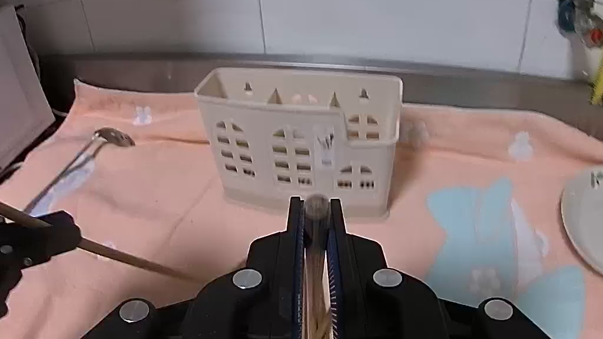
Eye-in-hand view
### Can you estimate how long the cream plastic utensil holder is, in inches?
7.4 inches

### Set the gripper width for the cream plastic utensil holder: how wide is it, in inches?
5.2 inches

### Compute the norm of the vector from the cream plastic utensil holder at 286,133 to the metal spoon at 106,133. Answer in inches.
12.9 inches

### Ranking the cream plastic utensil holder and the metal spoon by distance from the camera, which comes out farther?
the metal spoon

